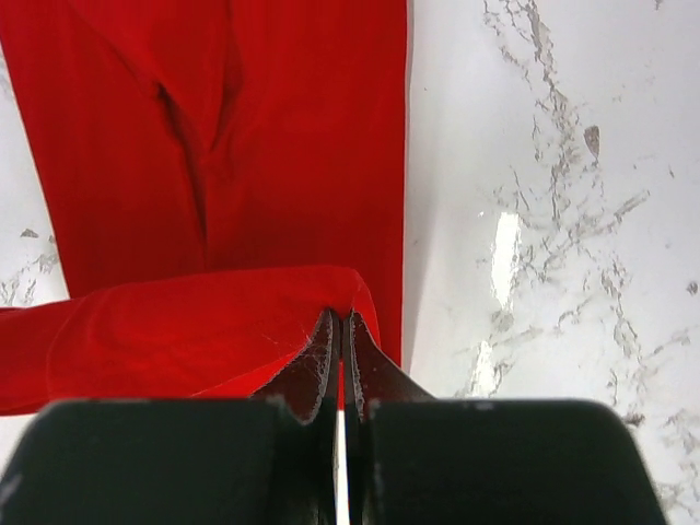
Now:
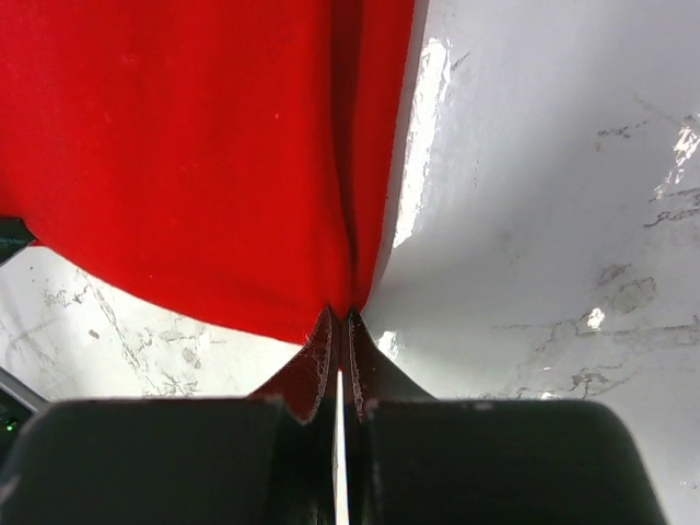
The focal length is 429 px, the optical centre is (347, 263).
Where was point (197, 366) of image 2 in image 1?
hidden
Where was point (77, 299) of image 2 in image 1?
hidden
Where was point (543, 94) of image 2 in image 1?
[452, 250]
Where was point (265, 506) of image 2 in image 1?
on the gripper
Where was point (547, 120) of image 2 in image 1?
[456, 259]
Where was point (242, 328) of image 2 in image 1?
hidden
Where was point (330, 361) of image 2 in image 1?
on the gripper
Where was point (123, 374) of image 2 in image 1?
hidden
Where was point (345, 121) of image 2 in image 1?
[367, 270]
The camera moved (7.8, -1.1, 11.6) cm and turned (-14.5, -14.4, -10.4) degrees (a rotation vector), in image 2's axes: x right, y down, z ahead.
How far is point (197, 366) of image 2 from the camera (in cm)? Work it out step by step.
Same point in image 1: hidden, so can't triangulate
Estimated depth ≈ 22.1 cm
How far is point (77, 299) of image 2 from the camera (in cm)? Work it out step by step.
Same point in image 1: hidden, so can't triangulate
Estimated depth ≈ 25.7 cm
